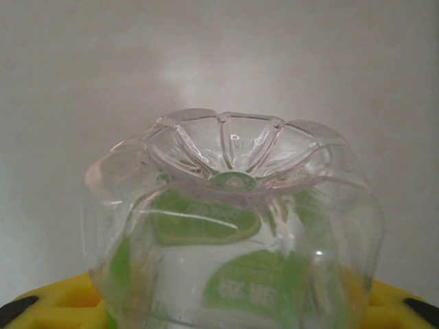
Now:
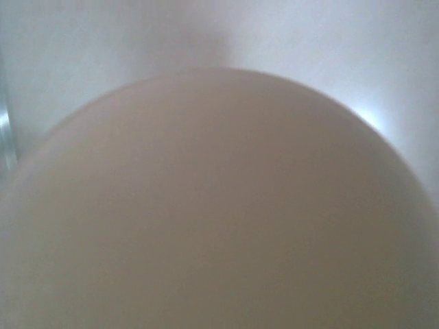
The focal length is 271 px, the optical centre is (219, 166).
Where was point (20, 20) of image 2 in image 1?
out of view
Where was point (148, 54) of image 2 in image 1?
[40, 149]
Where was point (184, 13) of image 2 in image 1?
[76, 107]
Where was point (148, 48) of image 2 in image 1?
[40, 143]
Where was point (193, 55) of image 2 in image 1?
[89, 146]
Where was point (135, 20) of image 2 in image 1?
[24, 116]
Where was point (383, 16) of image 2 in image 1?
[261, 99]
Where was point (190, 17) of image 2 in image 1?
[82, 110]
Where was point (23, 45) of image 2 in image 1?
out of view
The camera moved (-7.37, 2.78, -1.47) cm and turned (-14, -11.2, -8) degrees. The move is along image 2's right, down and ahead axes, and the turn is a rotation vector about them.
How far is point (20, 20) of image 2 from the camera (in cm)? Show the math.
Same point in image 1: out of view, so can't triangulate
Depth by eye ≈ 62.1 cm
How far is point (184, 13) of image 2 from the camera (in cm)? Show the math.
Same point in image 1: (76, 107)
Lens distortion: small
With the camera's turn undone = (76, 107) rotated by (14, 11.2, 8) degrees = (142, 23)
Disparity in x = 142 - 184 = -42 px
Pixels from centre = 142 - 219 = -77 px
Depth = (focal length × move right - pixels from centre × move ahead) / disparity = (271 × (-7.37) - (-77) × (-1.47)) / (-42) = (-1997.27 - 113.19) / (-42) = -2110.46 / (-42) = 50.2 cm
